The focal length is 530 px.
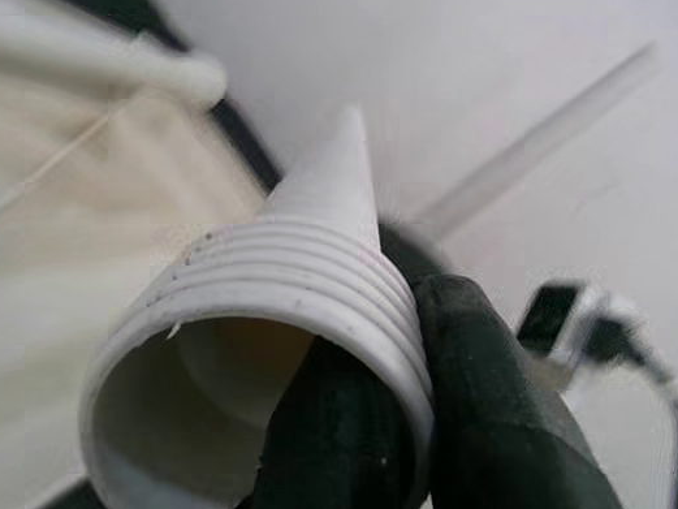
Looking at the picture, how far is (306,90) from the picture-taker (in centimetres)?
83.6

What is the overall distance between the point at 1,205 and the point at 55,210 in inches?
1.32

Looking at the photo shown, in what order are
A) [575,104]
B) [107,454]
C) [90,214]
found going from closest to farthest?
[107,454]
[90,214]
[575,104]

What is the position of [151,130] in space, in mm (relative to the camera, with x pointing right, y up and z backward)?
(-175, 115, -498)

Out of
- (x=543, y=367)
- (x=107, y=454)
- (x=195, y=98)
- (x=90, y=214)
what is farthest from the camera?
(x=195, y=98)

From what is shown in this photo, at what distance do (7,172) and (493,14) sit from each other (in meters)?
0.704

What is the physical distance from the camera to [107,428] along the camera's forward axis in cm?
7.4

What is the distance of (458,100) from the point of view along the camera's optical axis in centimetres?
79.3

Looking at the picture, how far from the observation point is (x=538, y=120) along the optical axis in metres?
0.762

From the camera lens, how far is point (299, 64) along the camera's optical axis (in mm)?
833

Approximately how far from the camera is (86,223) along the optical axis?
331 mm

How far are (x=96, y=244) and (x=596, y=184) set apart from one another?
0.666 meters

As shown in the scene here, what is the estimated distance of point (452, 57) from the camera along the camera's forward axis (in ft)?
2.604

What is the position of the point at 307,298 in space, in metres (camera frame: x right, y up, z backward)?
(-0.004, -0.005, -0.062)

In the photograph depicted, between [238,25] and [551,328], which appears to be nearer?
[551,328]

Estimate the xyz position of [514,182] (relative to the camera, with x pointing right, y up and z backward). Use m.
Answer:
(0.260, 0.105, -0.778)

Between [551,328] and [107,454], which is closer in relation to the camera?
[107,454]

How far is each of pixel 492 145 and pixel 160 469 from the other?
77.2 cm

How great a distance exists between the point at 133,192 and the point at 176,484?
0.358m

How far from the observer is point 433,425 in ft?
0.209

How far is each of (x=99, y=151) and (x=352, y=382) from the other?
0.404 m

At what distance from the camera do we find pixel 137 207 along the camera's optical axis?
385 millimetres

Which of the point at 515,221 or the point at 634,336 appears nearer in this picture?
the point at 634,336
